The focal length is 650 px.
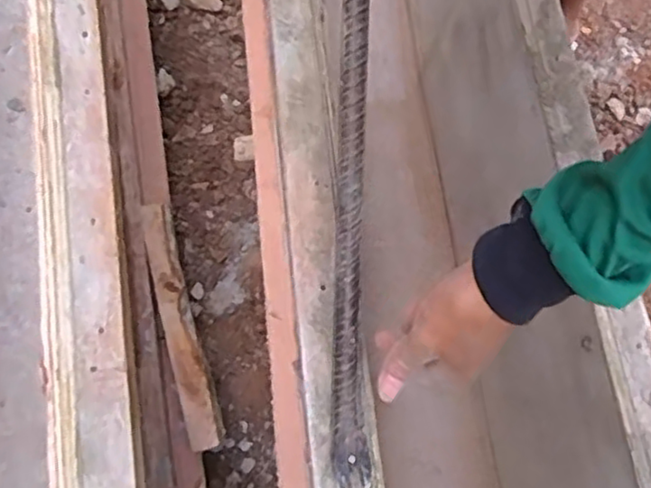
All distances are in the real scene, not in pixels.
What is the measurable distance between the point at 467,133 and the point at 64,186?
1.538 feet

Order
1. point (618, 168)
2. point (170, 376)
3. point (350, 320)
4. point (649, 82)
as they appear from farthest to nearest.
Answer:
1. point (649, 82)
2. point (170, 376)
3. point (350, 320)
4. point (618, 168)

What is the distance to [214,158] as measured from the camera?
103.9 centimetres

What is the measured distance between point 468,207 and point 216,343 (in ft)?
1.33

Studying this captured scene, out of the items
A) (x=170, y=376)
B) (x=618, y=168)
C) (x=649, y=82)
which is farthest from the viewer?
(x=649, y=82)

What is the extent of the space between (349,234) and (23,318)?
0.56 meters

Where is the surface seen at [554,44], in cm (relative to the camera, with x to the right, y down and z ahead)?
(22.4, -19.5, 61.4)

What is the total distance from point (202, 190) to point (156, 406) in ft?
1.16

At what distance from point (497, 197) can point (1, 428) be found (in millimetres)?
635

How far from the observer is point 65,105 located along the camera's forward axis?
59.9 cm

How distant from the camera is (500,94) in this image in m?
0.69

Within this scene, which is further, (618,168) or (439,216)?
(439,216)

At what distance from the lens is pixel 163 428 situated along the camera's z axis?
2.597 feet

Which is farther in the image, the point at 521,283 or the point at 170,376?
the point at 170,376

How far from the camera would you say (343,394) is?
1.554 ft

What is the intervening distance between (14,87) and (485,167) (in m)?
0.65

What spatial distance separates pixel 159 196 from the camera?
0.85 metres

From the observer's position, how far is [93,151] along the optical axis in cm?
58.6

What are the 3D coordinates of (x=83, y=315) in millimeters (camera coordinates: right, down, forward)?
(-193, 57, 547)

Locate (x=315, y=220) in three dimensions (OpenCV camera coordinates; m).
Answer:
(-0.007, -0.019, 0.533)

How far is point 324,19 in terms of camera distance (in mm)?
600

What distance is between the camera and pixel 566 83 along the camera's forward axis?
0.60 meters

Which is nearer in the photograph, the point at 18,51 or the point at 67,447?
the point at 67,447
